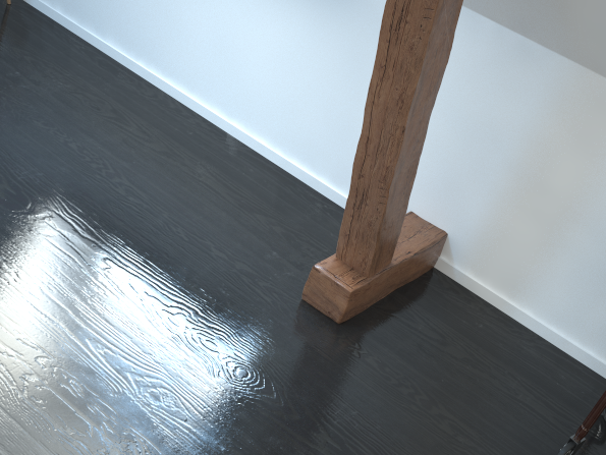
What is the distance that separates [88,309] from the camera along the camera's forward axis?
2809 mm

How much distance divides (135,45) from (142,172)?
90 centimetres

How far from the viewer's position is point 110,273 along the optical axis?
2.98 metres

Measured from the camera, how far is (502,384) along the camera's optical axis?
299cm

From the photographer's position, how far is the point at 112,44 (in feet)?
14.0

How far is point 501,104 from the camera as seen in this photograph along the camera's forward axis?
10.2 ft

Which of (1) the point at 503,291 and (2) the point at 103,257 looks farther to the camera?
(1) the point at 503,291

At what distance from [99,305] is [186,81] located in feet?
4.94

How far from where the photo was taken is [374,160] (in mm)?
2791

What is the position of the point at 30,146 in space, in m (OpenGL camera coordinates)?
(-1.04, 0.31, -3.50)

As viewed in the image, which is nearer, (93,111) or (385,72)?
(385,72)

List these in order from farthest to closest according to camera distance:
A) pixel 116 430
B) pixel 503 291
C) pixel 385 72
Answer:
pixel 503 291
pixel 385 72
pixel 116 430

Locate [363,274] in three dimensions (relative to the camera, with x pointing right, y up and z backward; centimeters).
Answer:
(20, -16, -305)

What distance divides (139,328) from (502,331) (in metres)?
1.31

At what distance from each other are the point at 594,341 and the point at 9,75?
8.59 ft

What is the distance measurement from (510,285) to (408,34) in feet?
3.90

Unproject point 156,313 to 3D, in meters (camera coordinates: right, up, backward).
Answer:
(-0.46, -0.27, -2.87)

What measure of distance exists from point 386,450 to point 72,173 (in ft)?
5.29

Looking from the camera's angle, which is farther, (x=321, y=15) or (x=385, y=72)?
(x=321, y=15)

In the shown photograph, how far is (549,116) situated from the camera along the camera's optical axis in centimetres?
301

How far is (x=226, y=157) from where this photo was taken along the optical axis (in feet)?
12.4

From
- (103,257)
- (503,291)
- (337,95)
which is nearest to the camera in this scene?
(103,257)

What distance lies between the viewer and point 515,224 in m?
3.21
